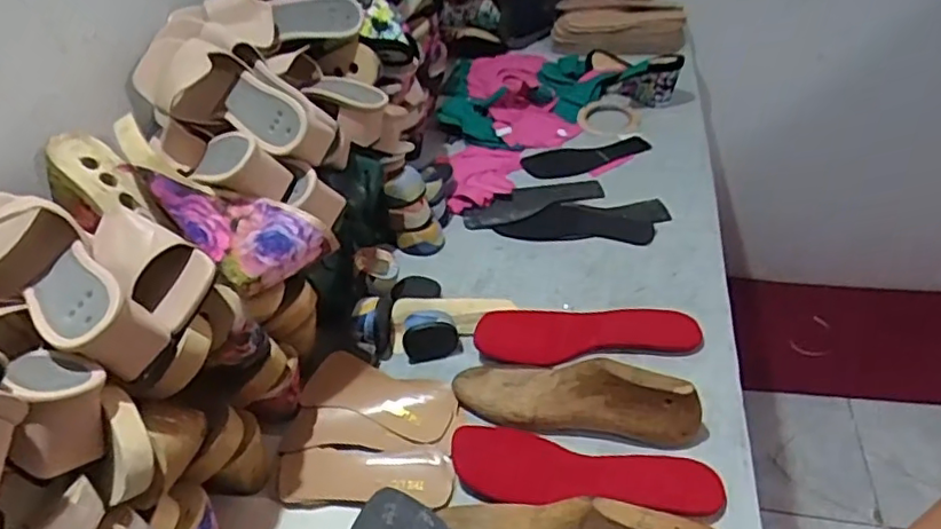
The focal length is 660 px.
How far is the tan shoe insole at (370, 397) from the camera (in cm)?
68.8
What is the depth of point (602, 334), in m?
0.737
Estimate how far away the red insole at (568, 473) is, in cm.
60.3
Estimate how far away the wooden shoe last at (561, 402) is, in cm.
65.2
